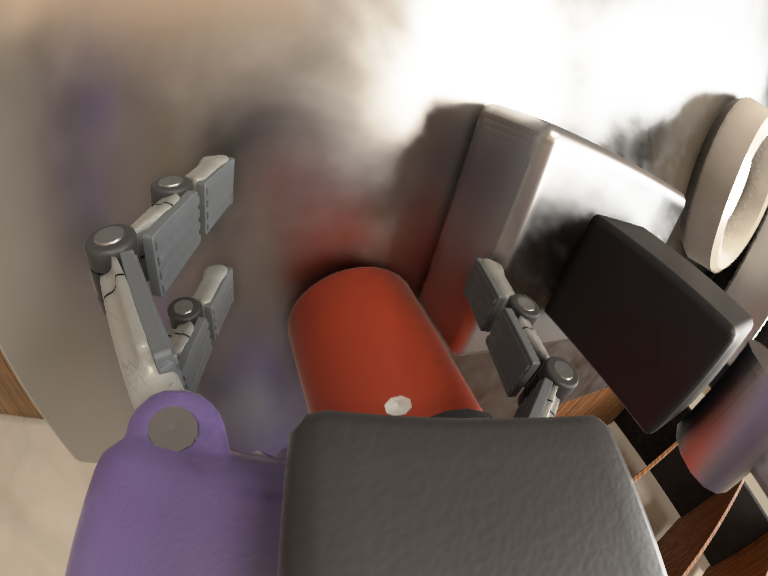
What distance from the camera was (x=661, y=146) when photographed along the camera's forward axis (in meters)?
0.235

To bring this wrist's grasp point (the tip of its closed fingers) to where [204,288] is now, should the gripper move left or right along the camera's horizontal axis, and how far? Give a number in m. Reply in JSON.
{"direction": "left", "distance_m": 0.066}

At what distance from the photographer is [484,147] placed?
0.559ft

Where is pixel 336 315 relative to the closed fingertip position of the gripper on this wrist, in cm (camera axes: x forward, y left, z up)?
(2.4, 1.2, -2.5)

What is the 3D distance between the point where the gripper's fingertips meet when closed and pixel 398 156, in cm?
6.8

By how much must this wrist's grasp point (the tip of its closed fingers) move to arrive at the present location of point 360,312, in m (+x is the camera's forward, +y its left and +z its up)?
(0.023, -0.001, -0.023)

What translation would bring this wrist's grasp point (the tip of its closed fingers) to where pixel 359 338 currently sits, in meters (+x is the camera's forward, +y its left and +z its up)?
(0.012, -0.001, -0.034)

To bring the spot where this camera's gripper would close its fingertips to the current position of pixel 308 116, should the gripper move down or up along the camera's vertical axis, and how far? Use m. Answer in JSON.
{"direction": "up", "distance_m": 0.071}

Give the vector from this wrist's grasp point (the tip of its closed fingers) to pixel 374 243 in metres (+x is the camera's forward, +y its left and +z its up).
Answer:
(0.056, -0.007, 0.016)

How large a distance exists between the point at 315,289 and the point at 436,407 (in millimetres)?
94

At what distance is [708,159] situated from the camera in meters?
0.242

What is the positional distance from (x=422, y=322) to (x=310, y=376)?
6.4 cm

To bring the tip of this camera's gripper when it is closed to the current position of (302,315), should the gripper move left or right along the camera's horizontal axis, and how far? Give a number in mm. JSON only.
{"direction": "left", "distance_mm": 32}

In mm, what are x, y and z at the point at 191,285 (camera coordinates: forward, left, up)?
(185, 111, 1)

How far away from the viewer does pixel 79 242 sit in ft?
0.470

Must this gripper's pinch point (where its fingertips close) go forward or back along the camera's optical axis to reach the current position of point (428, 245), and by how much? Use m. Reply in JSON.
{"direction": "forward", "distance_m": 0.069}

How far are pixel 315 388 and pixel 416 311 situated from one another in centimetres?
6.7

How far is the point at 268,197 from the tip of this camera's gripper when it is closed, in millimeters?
61

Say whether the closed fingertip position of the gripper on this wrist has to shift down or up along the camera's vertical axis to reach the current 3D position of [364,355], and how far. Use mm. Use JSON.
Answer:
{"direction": "down", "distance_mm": 41}

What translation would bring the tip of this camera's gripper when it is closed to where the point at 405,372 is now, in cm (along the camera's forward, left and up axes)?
(-0.1, -2.2, -4.8)
